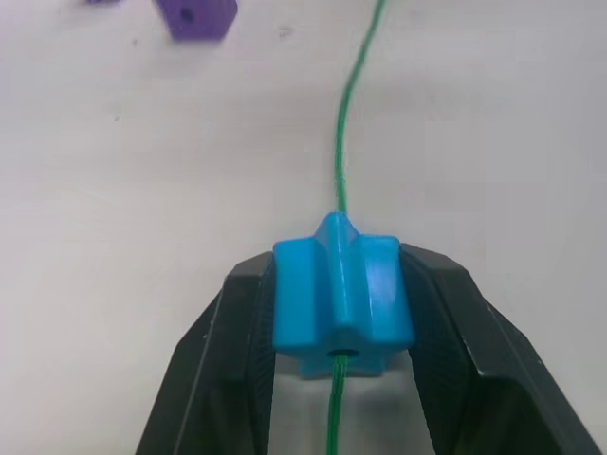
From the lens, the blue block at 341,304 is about 7.5 cm away.
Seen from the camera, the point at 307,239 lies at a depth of 9.4 cm.
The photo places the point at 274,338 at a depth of 8.0 cm.
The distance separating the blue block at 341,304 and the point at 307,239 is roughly 2.3 cm.
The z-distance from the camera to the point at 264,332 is 7.3 cm.
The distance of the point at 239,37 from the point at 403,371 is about 16.8 cm.
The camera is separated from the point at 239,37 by 18.5 cm.
